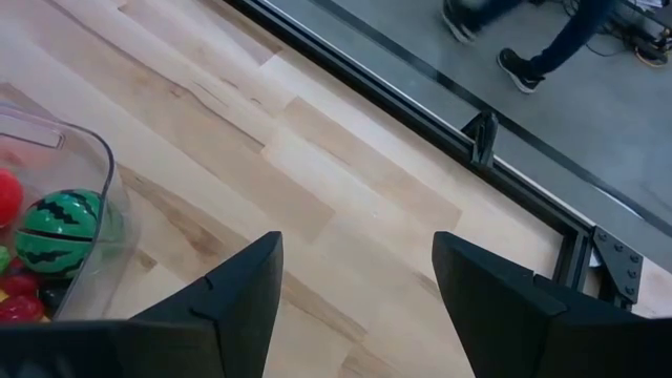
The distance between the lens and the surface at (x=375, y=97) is 15.6 in.
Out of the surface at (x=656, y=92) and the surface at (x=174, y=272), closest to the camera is the surface at (x=174, y=272).
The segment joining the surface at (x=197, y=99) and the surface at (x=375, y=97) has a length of 7.6 in.
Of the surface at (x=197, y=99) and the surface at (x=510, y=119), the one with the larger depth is the surface at (x=510, y=119).
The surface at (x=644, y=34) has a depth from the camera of 88.5 in.
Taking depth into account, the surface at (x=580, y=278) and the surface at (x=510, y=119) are 61.6 in apart.
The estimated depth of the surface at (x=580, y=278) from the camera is 13.7 in.
